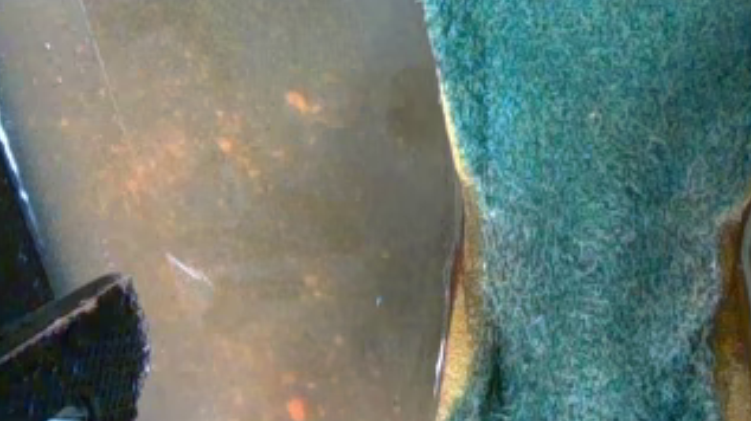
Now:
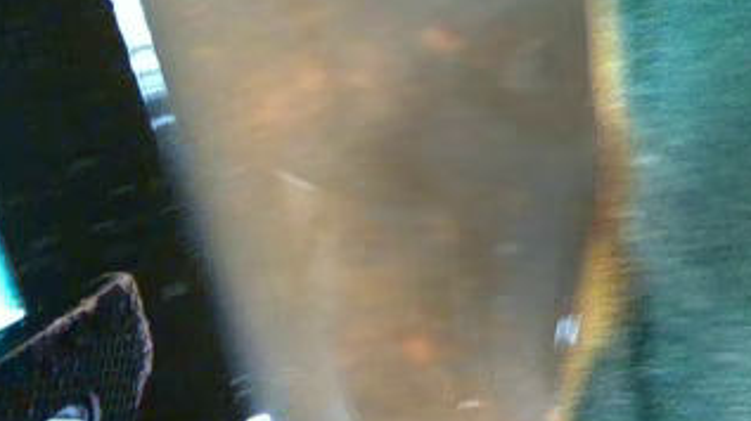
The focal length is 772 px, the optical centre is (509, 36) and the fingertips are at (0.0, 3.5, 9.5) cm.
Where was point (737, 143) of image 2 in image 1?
[562, 197]
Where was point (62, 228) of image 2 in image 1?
out of view
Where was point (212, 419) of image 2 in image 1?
out of view
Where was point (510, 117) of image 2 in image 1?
[370, 175]
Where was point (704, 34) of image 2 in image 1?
[525, 97]
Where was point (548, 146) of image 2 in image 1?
[407, 202]
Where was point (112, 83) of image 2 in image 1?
out of view
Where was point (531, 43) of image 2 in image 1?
[384, 105]
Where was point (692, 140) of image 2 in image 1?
[523, 195]
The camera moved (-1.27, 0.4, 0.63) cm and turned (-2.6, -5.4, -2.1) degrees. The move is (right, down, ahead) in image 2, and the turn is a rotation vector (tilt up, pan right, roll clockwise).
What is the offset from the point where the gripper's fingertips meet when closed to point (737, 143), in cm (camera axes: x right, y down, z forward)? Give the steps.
In image 1: (562, 197)
Lens distortion: small
With the camera's turn undone = (562, 197) rotated by (2.6, 5.4, 2.1) degrees = (630, 165)
Parallax in x = 630 - 737 = -107 px
Pixels from centre = 630 - 509 = 121 px
Depth = (focal length × move right - pixels from centre × move ahead) / parallax = (772 × (-1.27) - 121 × 0.63) / (-107) = (-980.44 - 76.23) / (-107) = -1056.67 / (-107) = 9.9 cm
Right of the camera = (x - centre x) × depth / focal length = (737 - 509) × 9.9 / 772 = 2.9 cm
Down from the camera = (y - centre y) × depth / focal length = (143 - 36) × 9.9 / 772 = 1.4 cm
From the fingertips = (right, down, depth) - fingertips = (2.9, 1.4, 9.9) - (0.0, 3.5, 9.5) = (2.9, -2.1, 0.4) cm
Would closing now pinch that exact spot? maybe
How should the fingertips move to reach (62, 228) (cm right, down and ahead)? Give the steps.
In image 1: out of view, so can't triangulate
Depth by eye ≈ 14.5 cm
Right of the camera = (x - centre x) × depth / focal length = (62 - 509) × 14.5 / 772 = -8.4 cm
Down from the camera = (y - centre y) × depth / focal length = (228 - 36) × 14.5 / 772 = 3.6 cm
From the fingertips = (right, down, depth) - fingertips = (-8.4, 3.6, 14.5) - (0.0, 3.5, 9.5) = (-8.4, 0.1, 5.0) cm
Would closing now pinch that exact spot? no
